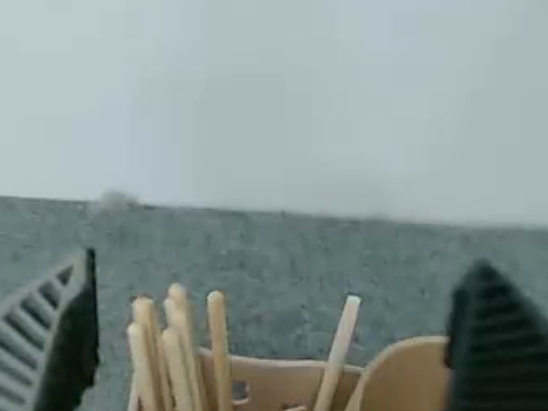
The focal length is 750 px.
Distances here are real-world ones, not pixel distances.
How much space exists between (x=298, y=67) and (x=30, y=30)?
0.16m

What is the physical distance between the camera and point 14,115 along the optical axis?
47.0 centimetres

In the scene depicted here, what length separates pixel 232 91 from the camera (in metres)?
0.47

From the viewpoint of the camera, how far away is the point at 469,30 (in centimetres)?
45.5

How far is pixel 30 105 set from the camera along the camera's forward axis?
1.527 ft

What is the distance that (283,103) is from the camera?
1.593 ft

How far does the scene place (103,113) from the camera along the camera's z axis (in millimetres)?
477

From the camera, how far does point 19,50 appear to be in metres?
0.43

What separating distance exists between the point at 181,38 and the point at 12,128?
0.13 metres

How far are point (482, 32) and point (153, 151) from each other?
0.22 meters

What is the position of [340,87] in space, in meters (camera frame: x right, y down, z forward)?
(0.041, -0.074, 0.480)

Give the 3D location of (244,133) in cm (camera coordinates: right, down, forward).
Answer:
(-1.9, -4.8, 50.2)

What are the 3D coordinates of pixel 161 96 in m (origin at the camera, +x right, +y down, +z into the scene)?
(-0.071, -0.069, 0.471)

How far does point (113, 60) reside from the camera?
445 mm

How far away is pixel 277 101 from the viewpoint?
1.587ft

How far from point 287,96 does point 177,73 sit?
0.237 feet
